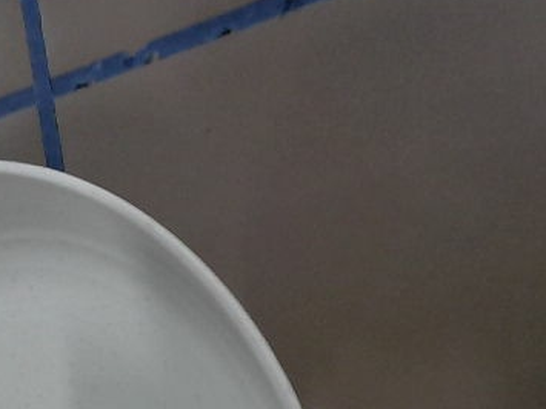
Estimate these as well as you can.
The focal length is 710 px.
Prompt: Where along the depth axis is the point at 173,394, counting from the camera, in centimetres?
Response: 18.6 cm

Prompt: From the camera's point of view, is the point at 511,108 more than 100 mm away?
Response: yes

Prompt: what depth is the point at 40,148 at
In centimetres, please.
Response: 33.2 cm

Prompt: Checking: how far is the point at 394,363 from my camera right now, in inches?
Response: 10.2 in

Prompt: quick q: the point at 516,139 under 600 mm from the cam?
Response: yes

